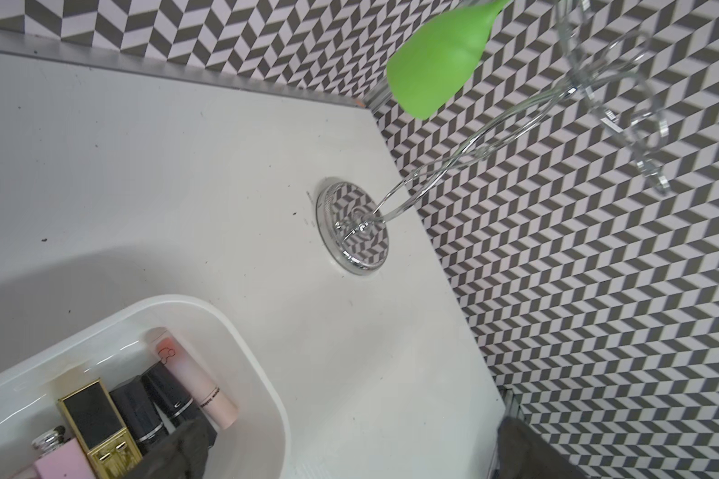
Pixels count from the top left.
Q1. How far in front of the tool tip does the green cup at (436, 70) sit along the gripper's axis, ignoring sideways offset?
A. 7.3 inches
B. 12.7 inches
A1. B.

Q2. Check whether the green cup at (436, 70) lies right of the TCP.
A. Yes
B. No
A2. A.

